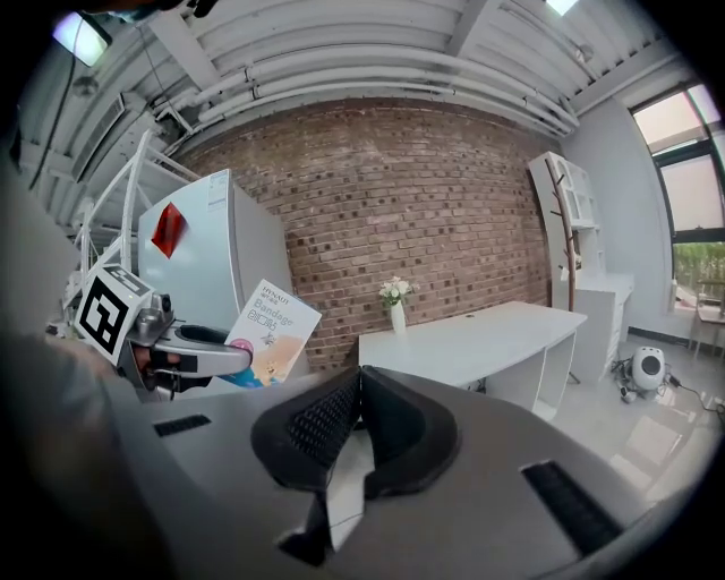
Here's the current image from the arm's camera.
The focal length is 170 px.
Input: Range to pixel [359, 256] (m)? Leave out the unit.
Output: 1.014
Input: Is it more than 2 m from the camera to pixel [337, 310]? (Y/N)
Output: N
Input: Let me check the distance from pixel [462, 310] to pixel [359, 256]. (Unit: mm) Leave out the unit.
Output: 778
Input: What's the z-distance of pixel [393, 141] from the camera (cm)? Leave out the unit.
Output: 98.0
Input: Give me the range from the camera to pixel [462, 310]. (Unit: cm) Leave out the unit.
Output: 107.0
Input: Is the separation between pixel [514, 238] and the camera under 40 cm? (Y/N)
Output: N
